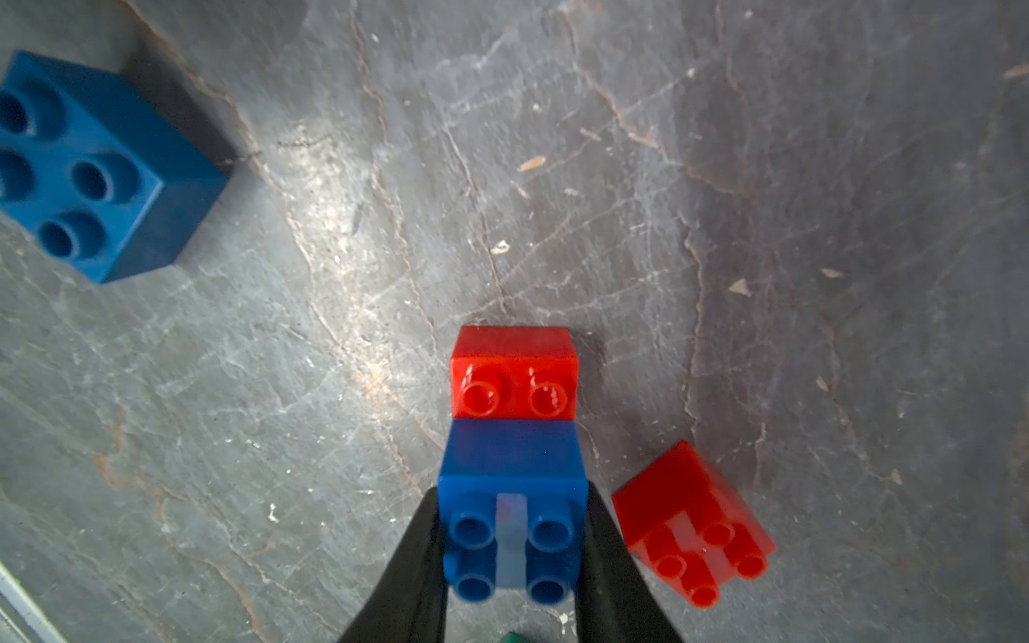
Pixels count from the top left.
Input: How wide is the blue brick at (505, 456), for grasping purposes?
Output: roughly 1.2 in
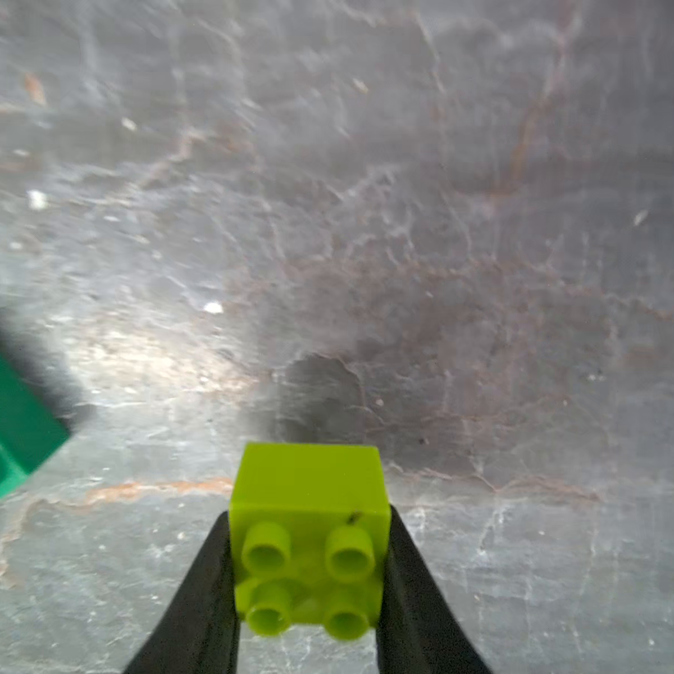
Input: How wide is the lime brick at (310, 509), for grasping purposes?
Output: roughly 1.3 in
